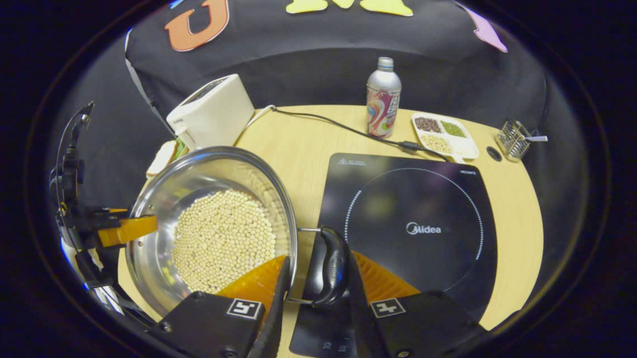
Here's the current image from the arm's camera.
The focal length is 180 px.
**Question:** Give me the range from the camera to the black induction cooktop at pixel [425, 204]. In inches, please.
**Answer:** 8.5 in

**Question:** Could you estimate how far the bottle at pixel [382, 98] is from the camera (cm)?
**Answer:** 28.4 cm

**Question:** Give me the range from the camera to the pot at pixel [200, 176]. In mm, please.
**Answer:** 221 mm

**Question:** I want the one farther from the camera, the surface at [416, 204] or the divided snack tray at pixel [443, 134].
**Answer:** The divided snack tray at pixel [443, 134]

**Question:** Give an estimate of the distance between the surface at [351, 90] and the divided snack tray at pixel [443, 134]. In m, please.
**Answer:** 0.310 m

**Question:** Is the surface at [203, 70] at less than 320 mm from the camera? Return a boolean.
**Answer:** False

